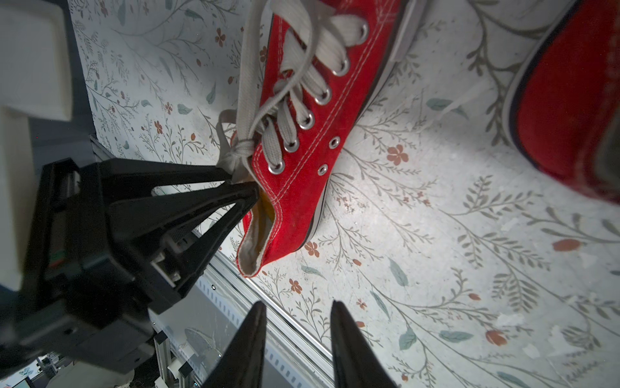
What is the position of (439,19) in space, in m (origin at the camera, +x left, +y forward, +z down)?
(-0.079, 0.123, -0.090)

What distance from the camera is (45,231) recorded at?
0.366 ft

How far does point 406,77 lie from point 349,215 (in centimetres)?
10.6

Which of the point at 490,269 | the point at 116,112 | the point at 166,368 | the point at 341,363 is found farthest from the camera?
the point at 166,368

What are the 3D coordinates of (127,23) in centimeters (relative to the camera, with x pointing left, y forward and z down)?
(22.5, 28.3, -20.2)

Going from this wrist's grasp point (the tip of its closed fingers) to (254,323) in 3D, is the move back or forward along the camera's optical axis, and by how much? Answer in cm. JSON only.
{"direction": "back", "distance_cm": 2.5}

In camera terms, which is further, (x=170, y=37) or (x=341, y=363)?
(x=170, y=37)

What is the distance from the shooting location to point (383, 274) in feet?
0.631

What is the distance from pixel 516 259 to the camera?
138mm

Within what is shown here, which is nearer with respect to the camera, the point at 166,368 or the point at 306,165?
the point at 306,165

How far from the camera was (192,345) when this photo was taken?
1.817 feet

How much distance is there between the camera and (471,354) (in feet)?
0.563

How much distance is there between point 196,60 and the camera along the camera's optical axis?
0.237 meters

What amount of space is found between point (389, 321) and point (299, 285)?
0.100 m

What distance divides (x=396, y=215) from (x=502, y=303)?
3.42 inches

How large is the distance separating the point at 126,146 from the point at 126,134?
0.024m

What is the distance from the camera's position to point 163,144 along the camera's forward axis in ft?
1.077

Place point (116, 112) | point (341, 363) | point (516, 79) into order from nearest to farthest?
point (341, 363), point (516, 79), point (116, 112)

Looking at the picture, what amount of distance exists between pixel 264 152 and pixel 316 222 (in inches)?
3.67

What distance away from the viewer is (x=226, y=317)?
0.394 metres

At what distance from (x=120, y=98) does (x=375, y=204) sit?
425mm

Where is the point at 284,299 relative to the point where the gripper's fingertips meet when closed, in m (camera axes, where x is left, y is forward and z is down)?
(0.022, 0.189, 0.082)

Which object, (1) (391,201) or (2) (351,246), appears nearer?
(1) (391,201)

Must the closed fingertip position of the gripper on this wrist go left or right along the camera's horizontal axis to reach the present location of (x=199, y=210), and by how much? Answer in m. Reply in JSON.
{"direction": "left", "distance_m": 0.064}

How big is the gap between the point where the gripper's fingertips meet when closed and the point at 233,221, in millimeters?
85

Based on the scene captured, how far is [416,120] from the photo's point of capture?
0.144m

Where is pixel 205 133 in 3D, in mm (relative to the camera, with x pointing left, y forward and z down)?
(115, 266, -64)
